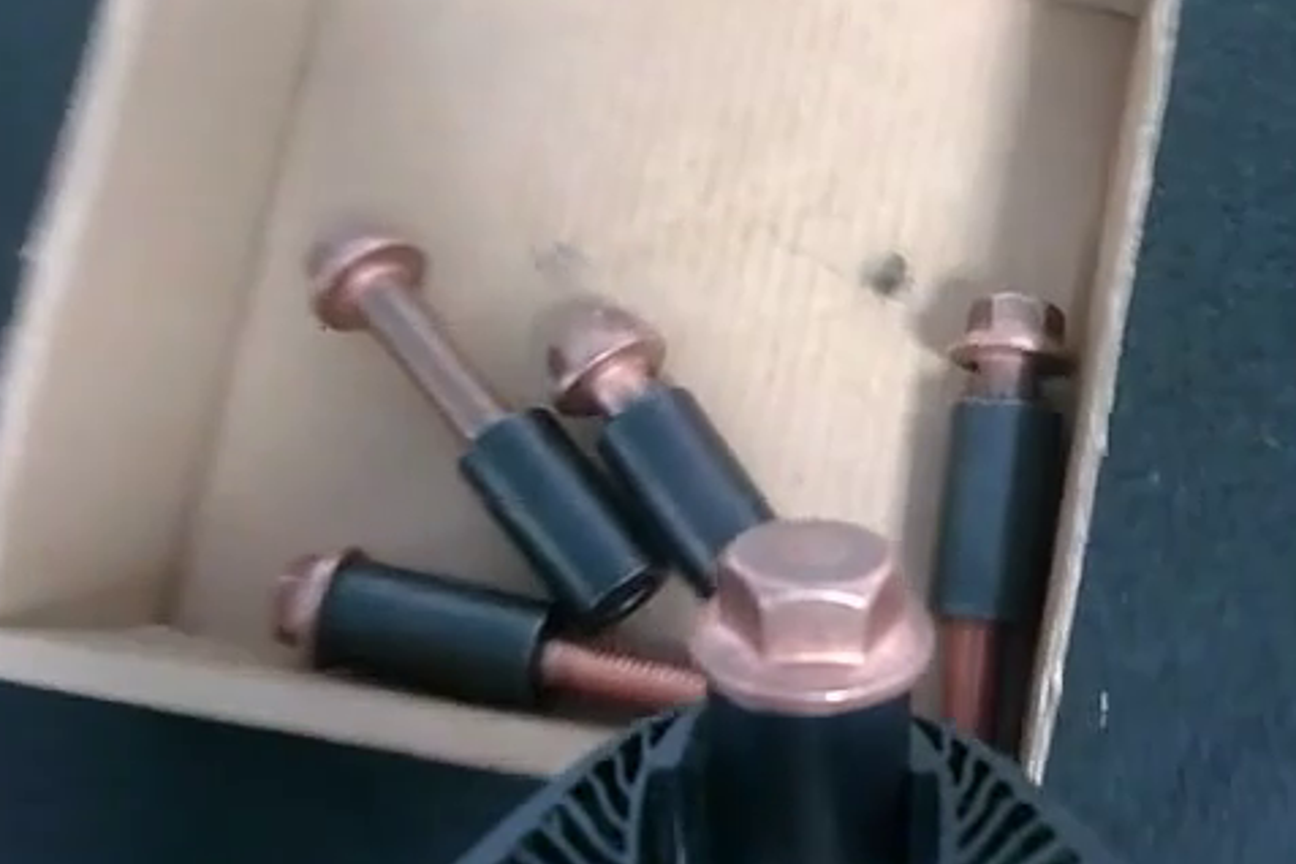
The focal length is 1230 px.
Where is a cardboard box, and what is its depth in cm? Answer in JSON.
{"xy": [688, 107], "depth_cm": 22.4}
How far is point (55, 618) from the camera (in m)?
0.198
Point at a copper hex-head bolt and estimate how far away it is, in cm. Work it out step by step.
Position in the image: (398, 626)
Endpoints: (475, 699), (501, 594)
Apparent size = √((501 − 475)² + (699 − 594)²) = 108 px
Physical size ≈ 1.7 cm
Depth = focal length × physical size / apparent size = 1230 × 1.7 / 108 = 19.4 cm
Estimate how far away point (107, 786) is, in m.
0.224
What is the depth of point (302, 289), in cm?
22.7
